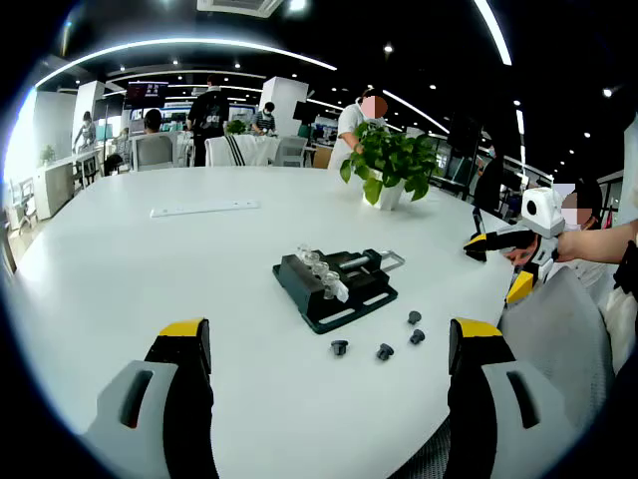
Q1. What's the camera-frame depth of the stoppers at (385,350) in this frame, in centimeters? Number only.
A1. 20.3

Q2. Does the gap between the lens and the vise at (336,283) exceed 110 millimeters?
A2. yes

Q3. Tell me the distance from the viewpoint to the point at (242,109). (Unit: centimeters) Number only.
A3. 519.9

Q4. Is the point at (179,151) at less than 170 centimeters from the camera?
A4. no

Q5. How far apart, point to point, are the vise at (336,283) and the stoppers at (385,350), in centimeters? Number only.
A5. 10.0

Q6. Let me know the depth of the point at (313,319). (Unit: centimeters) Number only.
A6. 24.3

